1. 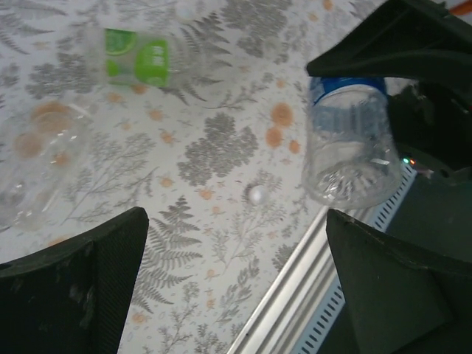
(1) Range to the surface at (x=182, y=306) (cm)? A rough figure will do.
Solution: 39 cm.
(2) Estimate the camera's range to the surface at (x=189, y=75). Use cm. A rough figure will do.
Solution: 42 cm.
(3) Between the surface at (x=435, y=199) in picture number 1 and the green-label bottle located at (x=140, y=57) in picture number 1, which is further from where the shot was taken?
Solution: The surface at (x=435, y=199) in picture number 1.
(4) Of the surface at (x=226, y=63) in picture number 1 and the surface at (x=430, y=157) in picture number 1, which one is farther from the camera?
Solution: The surface at (x=226, y=63) in picture number 1.
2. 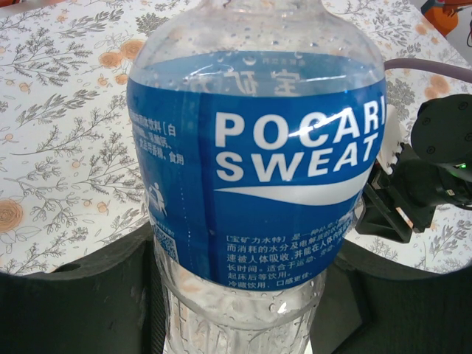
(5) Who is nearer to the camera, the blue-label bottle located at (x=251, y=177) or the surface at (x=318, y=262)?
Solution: The blue-label bottle located at (x=251, y=177).
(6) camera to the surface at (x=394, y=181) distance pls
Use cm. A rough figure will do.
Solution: 32 cm.
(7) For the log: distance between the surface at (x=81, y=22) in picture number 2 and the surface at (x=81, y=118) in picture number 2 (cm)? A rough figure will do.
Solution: 17 cm.
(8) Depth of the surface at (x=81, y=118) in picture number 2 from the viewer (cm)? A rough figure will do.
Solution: 39 cm.
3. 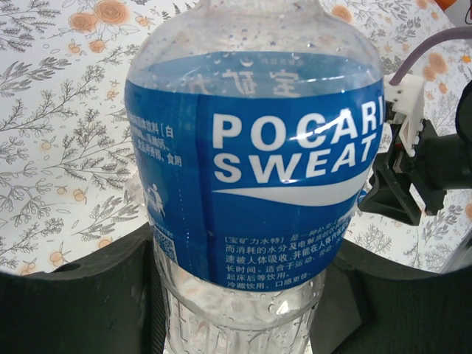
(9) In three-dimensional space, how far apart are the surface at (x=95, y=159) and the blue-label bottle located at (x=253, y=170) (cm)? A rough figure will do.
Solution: 33 cm.
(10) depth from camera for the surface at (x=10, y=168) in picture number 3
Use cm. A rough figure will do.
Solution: 31 cm.
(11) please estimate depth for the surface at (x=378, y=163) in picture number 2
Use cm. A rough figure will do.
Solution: 32 cm.
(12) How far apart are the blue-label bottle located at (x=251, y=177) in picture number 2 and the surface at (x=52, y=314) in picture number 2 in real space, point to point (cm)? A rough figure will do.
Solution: 5 cm.
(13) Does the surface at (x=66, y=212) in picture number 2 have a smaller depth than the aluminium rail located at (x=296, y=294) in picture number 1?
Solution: Yes.
